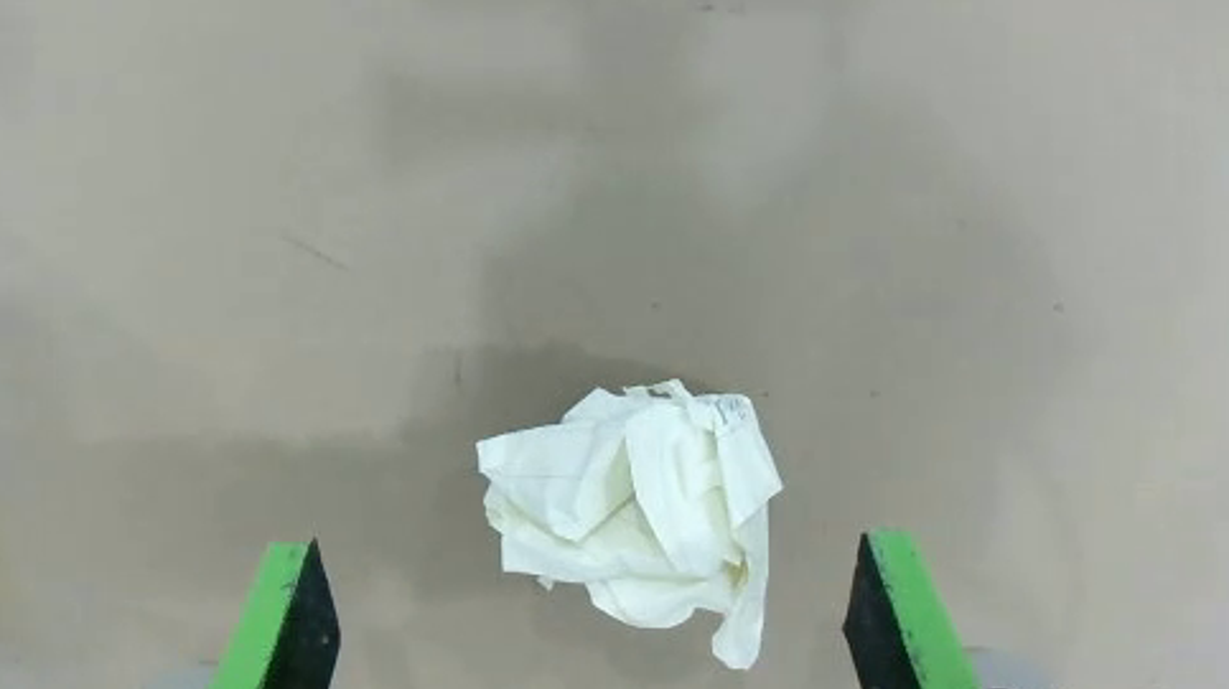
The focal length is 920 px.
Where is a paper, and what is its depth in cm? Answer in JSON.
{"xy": [637, 499], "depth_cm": 14.2}
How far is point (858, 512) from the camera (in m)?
0.17
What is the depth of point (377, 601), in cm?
17.8
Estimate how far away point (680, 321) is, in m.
0.16
